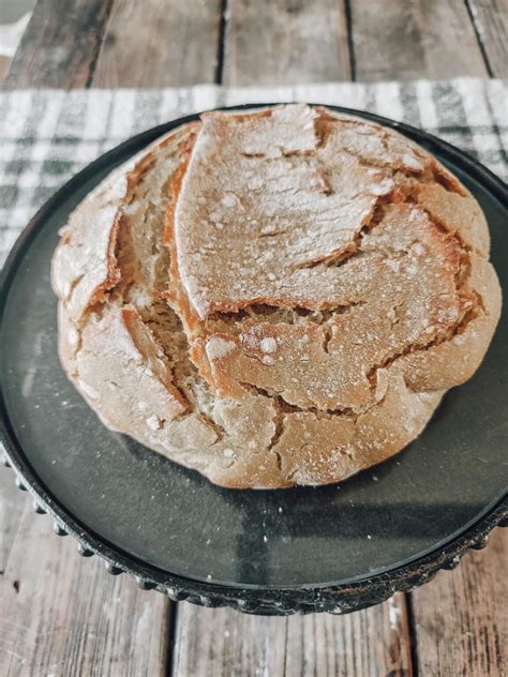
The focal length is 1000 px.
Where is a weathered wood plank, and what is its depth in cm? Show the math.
Position in the image: (293, 644)
Endpoints: (175, 646), (408, 642)
Span in the image = sqrt((408 - 175)**2 + (646 - 642)**2) = 233 px
Physical span ~ 13.4 cm
Depth = focal length * physical span / span in the image = 1000 * 13.4 / 233 = 57.5 cm
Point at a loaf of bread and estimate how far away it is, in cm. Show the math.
Position in the image: (274, 294)
Endpoints: (59, 319), (493, 271)
Span in the image = sqrt((493 - 59)**2 + (319 - 271)**2) = 437 px
Physical span ~ 23.0 cm
Depth = focal length * physical span / span in the image = 1000 * 23.0 / 437 = 52.6 cm
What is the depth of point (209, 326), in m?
0.51
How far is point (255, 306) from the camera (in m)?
0.52
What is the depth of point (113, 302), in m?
0.53
